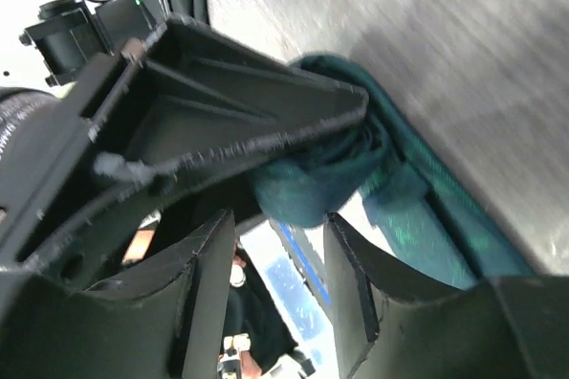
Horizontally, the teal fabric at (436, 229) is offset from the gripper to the right.
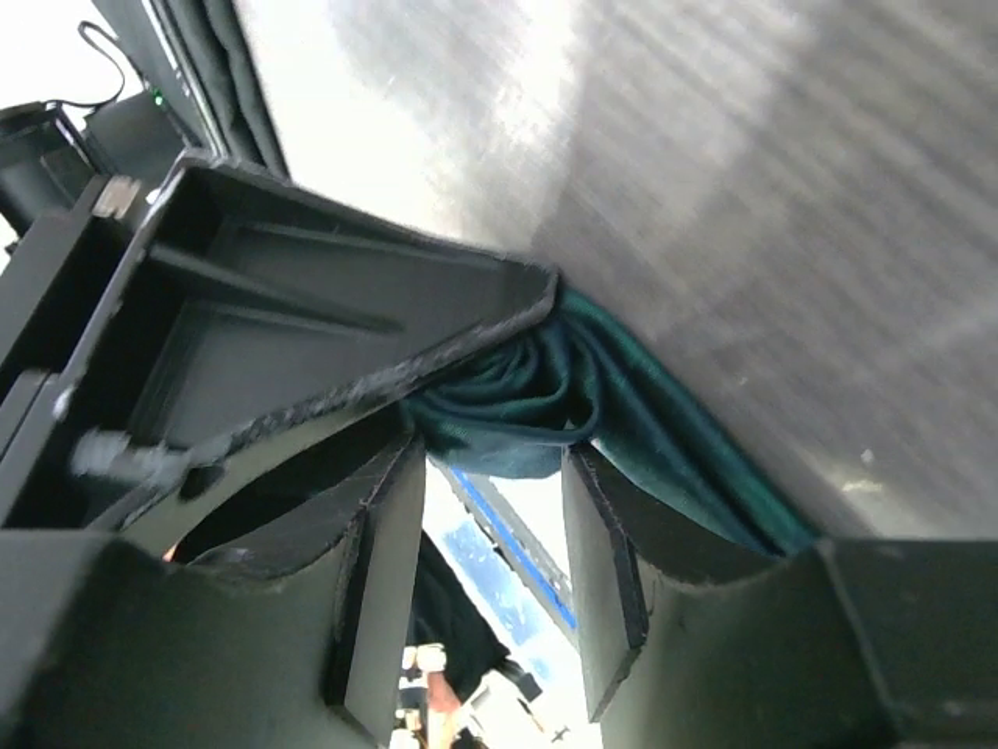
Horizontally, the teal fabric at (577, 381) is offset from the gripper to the right.
